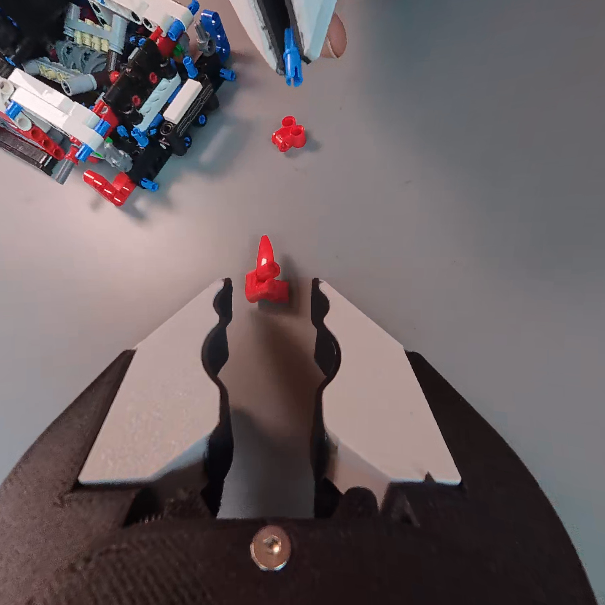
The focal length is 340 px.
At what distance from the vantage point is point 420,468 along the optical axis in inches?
2.60

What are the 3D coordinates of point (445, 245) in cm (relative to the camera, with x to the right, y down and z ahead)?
(6.1, -2.4, 15.6)

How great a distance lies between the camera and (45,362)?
0.552 ft

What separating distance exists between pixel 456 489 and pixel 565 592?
0.018m

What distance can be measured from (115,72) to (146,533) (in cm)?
22.6

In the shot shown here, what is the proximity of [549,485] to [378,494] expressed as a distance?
9.7cm

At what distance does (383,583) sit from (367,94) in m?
0.204

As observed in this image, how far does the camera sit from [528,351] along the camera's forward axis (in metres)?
0.138

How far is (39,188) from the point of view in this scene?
0.676 feet

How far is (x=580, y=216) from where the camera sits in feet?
0.494

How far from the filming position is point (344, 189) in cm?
17.2

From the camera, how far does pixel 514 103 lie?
0.171 metres

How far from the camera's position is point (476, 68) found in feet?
0.591

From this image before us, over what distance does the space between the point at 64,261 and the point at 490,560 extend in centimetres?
22.3

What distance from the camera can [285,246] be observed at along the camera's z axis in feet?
0.549

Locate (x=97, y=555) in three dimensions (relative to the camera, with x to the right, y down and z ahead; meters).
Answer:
(-0.030, 0.037, 0.045)

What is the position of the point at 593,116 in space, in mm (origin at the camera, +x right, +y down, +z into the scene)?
(125, -80, 163)

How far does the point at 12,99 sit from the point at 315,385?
0.211 meters
